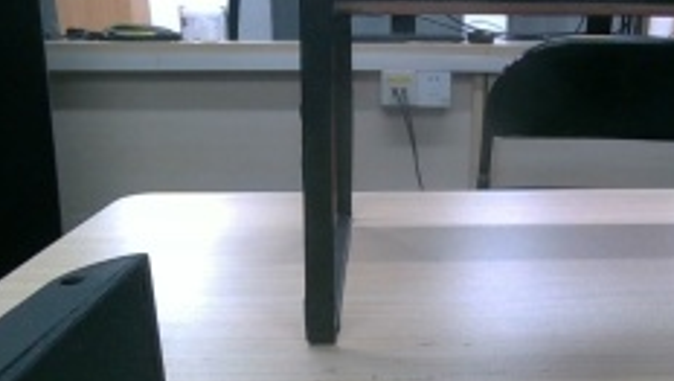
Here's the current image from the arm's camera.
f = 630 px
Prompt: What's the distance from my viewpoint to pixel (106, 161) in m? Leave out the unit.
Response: 1.56

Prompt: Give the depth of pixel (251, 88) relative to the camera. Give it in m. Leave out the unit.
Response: 1.51

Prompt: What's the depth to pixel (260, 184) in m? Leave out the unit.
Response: 1.54

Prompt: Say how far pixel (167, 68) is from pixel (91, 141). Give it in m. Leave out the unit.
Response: 0.25

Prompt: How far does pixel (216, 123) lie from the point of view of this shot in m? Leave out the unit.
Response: 1.52

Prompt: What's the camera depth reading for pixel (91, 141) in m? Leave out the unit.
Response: 1.55

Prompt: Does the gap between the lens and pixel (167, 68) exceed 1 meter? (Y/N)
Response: Y

